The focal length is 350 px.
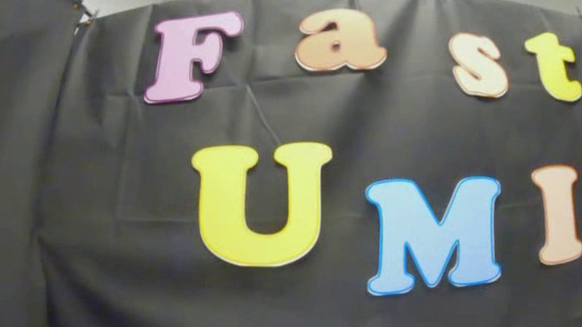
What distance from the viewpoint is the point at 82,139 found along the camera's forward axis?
905 millimetres

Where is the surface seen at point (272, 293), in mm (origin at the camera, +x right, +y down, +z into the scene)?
(-46, 348, 762)

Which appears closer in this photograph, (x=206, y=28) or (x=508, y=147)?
(x=508, y=147)

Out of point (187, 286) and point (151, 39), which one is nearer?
point (187, 286)

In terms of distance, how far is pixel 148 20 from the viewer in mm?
1031

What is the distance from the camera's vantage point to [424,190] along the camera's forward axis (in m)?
0.813

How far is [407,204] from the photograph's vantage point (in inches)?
31.75

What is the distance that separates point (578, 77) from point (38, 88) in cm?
180.1

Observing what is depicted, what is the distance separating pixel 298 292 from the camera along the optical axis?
0.761 meters

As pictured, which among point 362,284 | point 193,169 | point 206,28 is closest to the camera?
point 362,284

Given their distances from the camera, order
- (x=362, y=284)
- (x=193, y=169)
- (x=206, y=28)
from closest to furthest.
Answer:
(x=362, y=284)
(x=193, y=169)
(x=206, y=28)

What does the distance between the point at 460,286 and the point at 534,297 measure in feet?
0.802

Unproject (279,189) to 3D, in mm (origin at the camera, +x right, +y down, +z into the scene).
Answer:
(-29, 73, 836)

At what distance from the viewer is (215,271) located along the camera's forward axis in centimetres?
78.1

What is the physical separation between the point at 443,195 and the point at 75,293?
1062 millimetres

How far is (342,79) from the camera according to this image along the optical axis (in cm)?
90.8

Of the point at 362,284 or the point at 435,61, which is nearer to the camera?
the point at 362,284

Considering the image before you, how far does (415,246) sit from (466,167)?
0.275m

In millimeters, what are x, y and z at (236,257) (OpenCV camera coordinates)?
(-133, 253, 784)

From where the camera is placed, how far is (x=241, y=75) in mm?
940

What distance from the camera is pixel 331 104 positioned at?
88.9 centimetres

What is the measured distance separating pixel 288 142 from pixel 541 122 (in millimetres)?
761

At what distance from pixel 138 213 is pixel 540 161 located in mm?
1127
